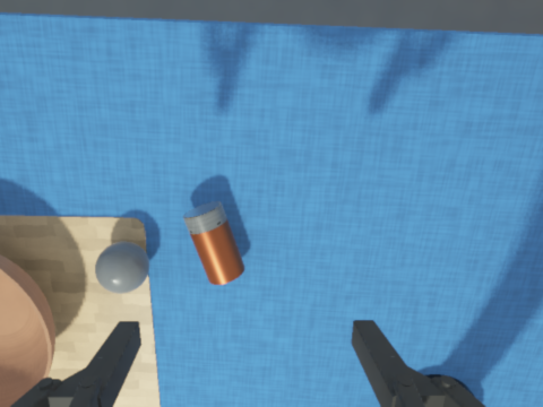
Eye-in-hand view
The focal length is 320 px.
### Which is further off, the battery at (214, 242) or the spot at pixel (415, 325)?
spot at pixel (415, 325)

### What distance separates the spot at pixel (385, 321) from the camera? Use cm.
31.6

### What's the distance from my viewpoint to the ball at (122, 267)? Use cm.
24.3

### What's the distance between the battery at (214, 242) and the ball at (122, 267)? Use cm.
7.4

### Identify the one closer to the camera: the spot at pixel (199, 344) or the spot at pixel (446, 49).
spot at pixel (446, 49)

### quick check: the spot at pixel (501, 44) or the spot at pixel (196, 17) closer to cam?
spot at pixel (501, 44)

